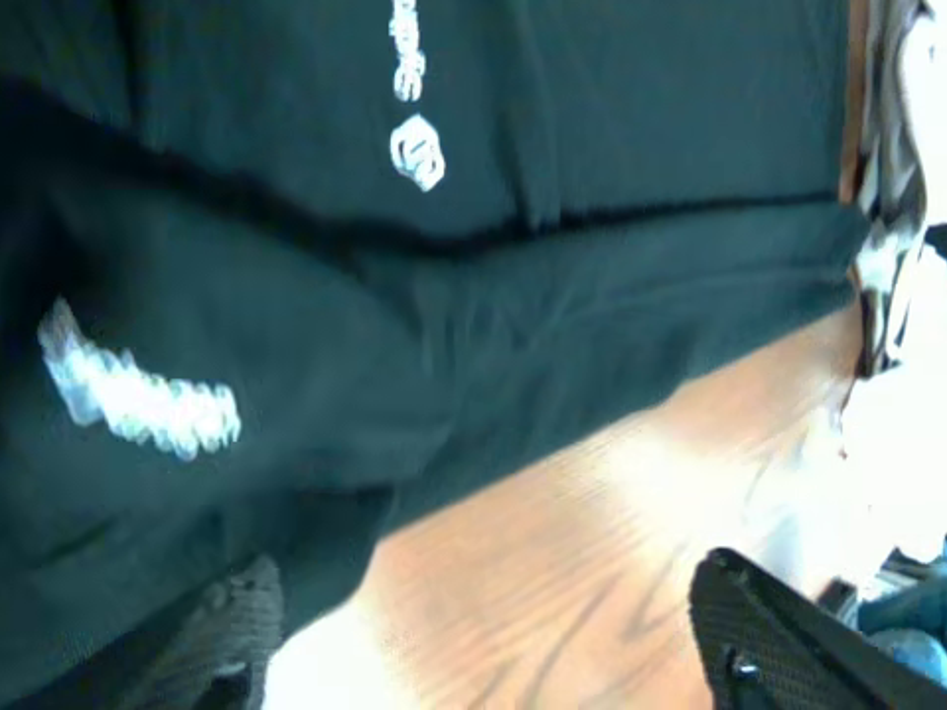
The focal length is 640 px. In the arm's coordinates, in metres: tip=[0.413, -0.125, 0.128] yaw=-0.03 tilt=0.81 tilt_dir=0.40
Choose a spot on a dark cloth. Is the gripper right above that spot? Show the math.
Dark cloth: pixel (188, 235)
Going straight down, the gripper lands at: (242, 452)
Gap right in the picture ~ -0.010 m
Gap up in the picture ~ 0.053 m
Picture right, in the arm's axes = (cos(yaw), sin(yaw)) = (cos(-0.03), sin(-0.03)) = (1.000, -0.030)
Picture up, in the arm's axes = (-sin(yaw), cos(yaw)) = (0.030, 1.000)
Move = gap right * picture right + gap up * picture up = -0.010 * (1.000, -0.030) + 0.053 * (0.030, 1.000) = (-0.008, 0.053) m
Goal = tip + move = (0.413, -0.125) + (-0.008, 0.053) = (0.405, -0.072) m
Distance to move = sqrt((-0.008)**2 + 0.053**2) = 0.054 m
Lined up (within 0.02 m)? 0.054 >= 0.02, so no
